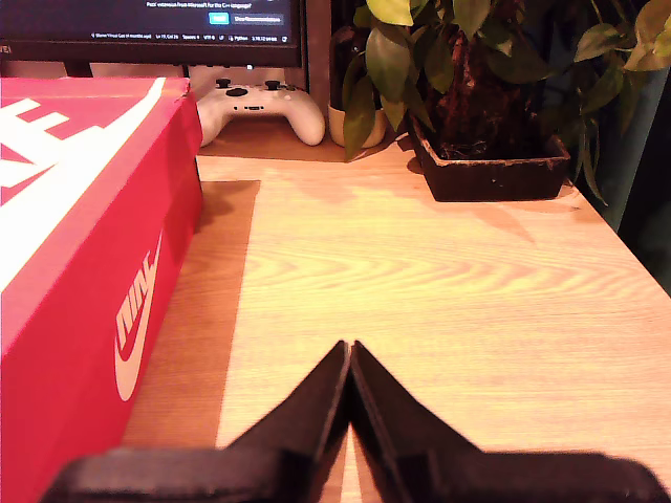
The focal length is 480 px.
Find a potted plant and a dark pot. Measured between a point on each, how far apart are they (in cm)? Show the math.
Potted plant: pixel (457, 63), depth ≈ 42.5 cm
Dark pot: pixel (506, 178), depth ≈ 42.9 cm
Gap in the image plane ≈ 11.1 cm
Depth gap = 42.9 − 42.5 = 0.4 cm
Total distance = √(gap in the image plane² + depth gap²) = √(11.1² + 0.4²) = 11.1 cm
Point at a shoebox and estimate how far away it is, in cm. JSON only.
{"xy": [101, 196], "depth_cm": 23.3}
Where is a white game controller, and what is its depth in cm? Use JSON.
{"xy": [226, 102], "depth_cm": 54.5}
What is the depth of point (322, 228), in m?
0.409
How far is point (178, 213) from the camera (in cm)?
35.0
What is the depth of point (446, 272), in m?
0.360
